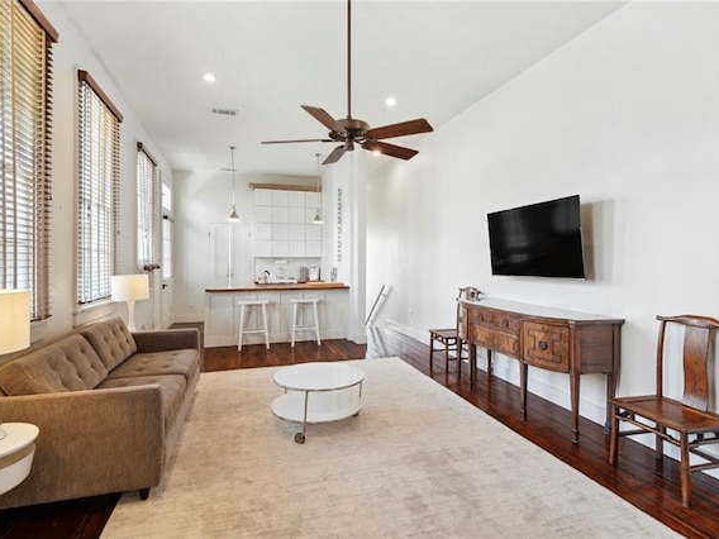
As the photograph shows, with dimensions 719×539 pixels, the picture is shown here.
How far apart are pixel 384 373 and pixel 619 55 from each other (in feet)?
11.9

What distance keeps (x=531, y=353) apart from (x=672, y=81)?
7.08 feet

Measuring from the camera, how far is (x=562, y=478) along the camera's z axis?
2.32 meters

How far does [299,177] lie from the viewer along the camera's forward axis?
9058 mm

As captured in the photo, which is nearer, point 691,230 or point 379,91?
point 691,230

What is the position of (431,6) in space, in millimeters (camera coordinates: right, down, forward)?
(540, -1983, 2939)

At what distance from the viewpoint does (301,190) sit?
875 centimetres

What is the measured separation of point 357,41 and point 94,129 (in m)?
2.59

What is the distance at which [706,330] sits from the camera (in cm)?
236

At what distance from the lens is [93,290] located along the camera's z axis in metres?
3.64

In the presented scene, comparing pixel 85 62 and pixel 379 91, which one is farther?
pixel 379 91

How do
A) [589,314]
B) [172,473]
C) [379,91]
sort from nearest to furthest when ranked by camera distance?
[172,473] < [589,314] < [379,91]

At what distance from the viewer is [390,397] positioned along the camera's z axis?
366 cm

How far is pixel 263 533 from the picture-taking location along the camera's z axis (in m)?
1.85

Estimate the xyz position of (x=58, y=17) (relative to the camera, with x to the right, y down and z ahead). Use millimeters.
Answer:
(-2267, -1904, 2927)

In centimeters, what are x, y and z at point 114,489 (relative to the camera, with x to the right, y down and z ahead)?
(-127, 114, 201)

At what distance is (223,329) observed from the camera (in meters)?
5.97

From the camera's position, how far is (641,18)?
2833mm

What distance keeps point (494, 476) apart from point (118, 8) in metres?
4.24

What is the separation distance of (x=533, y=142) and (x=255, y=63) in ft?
9.31

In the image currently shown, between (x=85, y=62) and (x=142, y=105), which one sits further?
(x=142, y=105)

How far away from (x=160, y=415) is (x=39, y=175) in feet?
6.10

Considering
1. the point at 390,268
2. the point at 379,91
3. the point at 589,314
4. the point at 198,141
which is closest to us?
the point at 589,314
